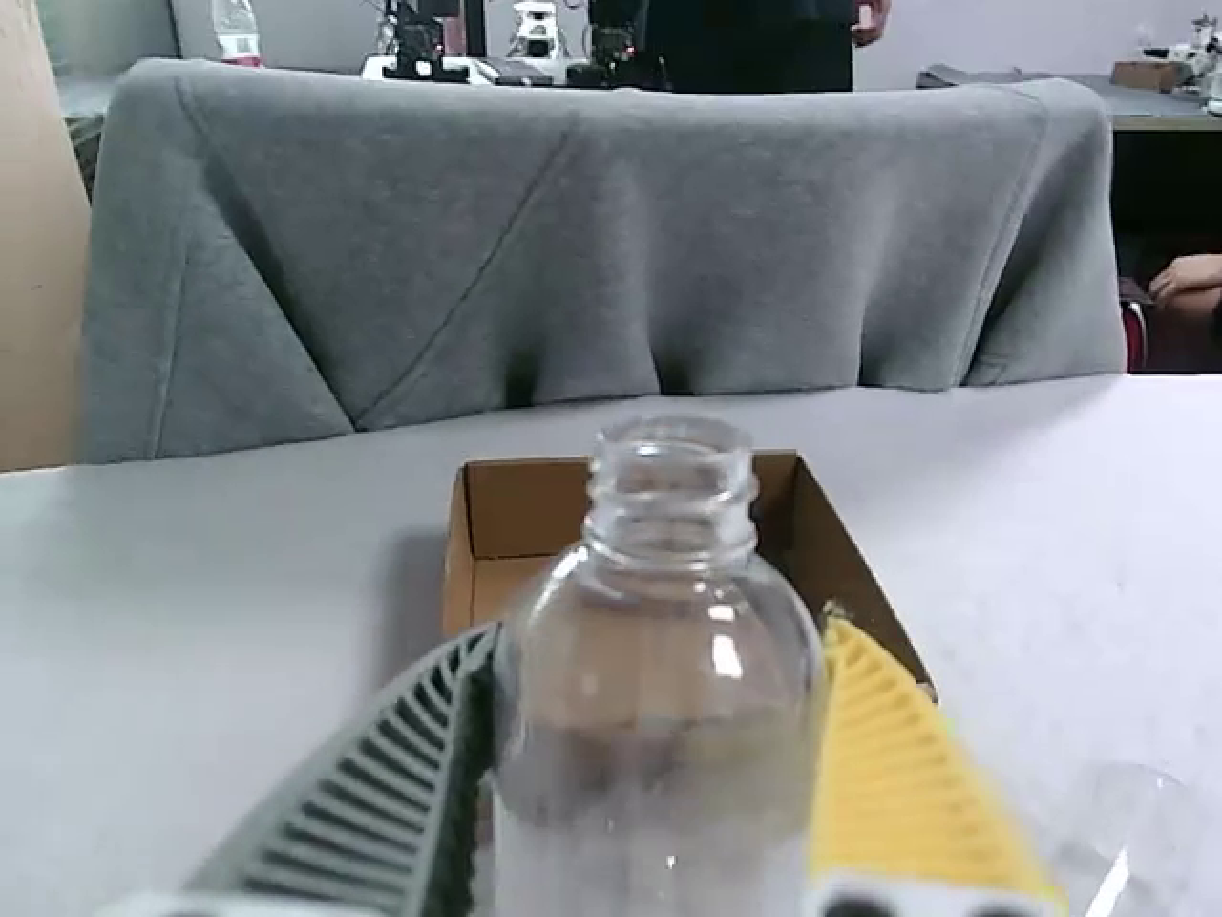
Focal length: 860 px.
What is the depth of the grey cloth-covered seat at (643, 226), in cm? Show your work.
True size ≈ 53.8 cm
Endpoints: (92, 264), (1106, 195)
Apparent size = √((1106 − 92)² + (264 − 195)²) = 1016 px
Distance from the camera = focal length × true size / apparent size = 860 × 53.8 / 1016 = 45.5 cm
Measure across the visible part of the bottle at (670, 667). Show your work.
True size ≈ 4.0 cm
Endpoints: (495, 667), (823, 667)
Apparent size = 823 − 495 = 328 px
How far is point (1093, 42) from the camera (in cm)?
208.5
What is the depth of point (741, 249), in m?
0.494
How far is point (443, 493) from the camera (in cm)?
45.0
